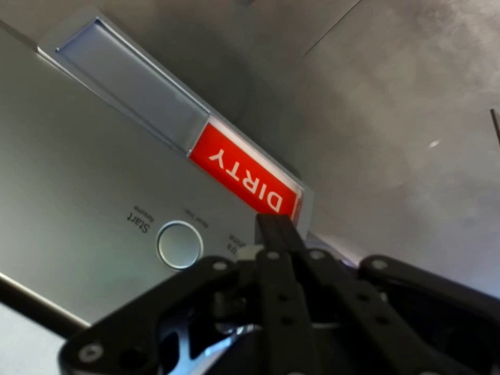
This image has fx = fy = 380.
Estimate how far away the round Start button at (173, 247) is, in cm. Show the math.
True size ≈ 2.3 cm
Edge pixels: (160, 259), (196, 229)
Size in the image = √((196 − 160)² + (259 − 229)²) = 47 px
Distance = focal length × true size ÷ size in the image = 380 × 2.3 ÷ 47 = 18.6 cm
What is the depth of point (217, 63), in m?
0.86
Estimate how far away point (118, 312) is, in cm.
9.9
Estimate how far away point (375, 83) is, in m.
0.81
